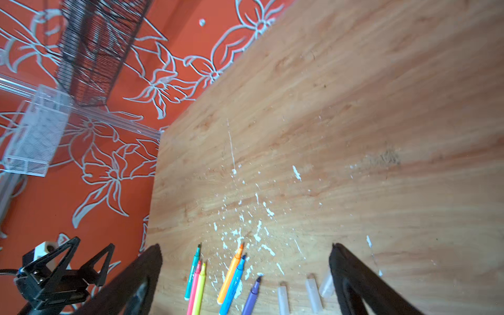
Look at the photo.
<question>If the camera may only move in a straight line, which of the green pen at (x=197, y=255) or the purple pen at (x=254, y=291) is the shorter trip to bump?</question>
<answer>The purple pen.</answer>
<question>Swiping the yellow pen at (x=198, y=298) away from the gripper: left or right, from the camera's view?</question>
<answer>Left.</answer>
